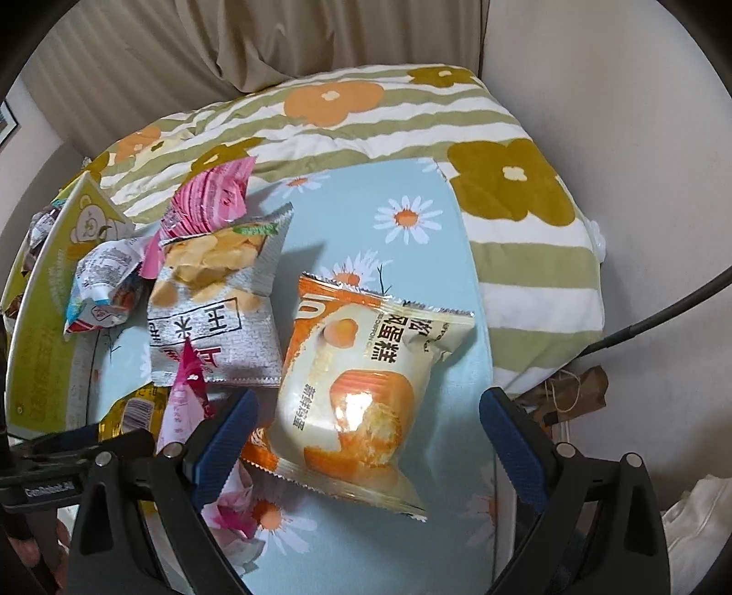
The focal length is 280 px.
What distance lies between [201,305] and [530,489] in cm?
17.7

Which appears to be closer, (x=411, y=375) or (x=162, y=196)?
(x=411, y=375)

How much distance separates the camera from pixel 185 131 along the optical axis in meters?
0.745

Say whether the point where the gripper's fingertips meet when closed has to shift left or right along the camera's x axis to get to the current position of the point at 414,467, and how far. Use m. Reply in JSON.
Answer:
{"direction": "right", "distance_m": 0.026}

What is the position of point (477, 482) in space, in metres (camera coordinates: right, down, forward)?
(0.062, 0.095, 0.126)

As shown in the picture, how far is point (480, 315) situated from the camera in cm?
17.0

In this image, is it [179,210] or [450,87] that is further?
[450,87]

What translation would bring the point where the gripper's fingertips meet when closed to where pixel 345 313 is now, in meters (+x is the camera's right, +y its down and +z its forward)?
(-0.011, -0.035, 0.003)

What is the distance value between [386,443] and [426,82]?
952 millimetres

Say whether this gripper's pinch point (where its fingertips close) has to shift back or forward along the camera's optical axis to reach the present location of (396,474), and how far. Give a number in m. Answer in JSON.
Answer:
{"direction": "back", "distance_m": 0.024}

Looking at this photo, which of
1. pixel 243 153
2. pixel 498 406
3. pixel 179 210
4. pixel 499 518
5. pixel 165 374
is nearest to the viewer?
pixel 498 406

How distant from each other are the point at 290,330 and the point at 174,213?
144 mm

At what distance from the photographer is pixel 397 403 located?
0.109 m

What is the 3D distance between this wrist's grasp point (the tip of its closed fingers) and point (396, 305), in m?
0.043

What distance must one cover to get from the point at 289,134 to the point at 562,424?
3.741ft

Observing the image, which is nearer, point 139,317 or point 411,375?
point 411,375

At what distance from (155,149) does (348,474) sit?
1.178m

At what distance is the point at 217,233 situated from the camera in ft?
0.502

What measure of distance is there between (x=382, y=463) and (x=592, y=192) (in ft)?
2.386

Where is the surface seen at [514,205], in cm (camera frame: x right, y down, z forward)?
(26.0, -18.4, 41.5)

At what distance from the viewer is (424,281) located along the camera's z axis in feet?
0.618

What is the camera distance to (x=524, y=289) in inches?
15.00

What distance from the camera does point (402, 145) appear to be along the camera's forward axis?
526 mm

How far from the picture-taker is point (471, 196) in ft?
1.451

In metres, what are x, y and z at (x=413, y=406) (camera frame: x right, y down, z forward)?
(0.021, 0.041, 0.114)

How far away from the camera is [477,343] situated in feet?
0.534

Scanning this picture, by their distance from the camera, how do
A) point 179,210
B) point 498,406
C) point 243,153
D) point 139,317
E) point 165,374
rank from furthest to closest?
point 243,153 > point 139,317 > point 179,210 > point 165,374 > point 498,406
